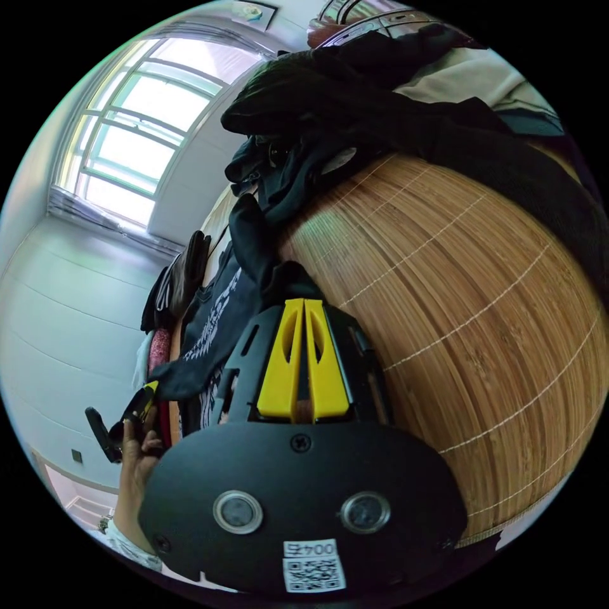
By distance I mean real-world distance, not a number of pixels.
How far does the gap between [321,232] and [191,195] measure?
231.9 centimetres

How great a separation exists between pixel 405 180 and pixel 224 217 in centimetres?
78.8

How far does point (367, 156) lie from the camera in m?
0.189

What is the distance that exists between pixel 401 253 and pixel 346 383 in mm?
128

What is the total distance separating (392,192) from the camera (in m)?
0.161

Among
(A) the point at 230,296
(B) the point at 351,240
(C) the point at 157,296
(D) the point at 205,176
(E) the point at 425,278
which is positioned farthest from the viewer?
(D) the point at 205,176

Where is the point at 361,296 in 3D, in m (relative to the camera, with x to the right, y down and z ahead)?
(0.050, -0.013, 0.158)

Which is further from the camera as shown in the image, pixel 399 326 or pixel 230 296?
pixel 230 296

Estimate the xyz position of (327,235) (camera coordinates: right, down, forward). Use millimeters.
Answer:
(26, -95, 213)

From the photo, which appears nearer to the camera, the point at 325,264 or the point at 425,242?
the point at 425,242

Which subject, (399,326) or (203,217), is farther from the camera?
(203,217)

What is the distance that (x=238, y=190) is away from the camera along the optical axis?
2.015 feet

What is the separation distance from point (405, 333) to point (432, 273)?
0.053 m

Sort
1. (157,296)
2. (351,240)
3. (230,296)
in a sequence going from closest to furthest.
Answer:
(351,240) < (230,296) < (157,296)

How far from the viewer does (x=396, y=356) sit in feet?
0.403

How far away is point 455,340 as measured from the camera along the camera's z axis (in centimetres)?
9.6

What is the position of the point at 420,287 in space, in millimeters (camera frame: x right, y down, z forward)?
(90, -19, 124)

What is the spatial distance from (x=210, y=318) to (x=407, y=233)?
40.3 centimetres

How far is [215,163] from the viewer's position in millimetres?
1399

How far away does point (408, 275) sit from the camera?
0.133 metres

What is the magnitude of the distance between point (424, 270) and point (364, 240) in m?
0.073

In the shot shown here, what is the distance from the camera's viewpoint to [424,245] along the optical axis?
12.8 centimetres

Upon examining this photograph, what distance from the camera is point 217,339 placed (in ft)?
1.032
